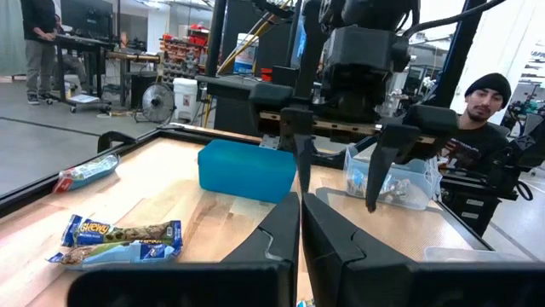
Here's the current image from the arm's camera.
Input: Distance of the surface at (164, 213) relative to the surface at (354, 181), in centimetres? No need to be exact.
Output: Approx. 44 centimetres.
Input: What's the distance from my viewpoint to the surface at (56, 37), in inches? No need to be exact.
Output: Approx. 125 inches.
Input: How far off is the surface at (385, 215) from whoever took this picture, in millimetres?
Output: Approx. 583 millimetres.
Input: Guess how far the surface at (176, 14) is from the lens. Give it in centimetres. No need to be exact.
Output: Approx. 403 centimetres.
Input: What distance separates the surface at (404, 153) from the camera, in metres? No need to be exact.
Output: Approx. 0.25 metres.
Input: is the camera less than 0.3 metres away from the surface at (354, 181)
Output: Nope.
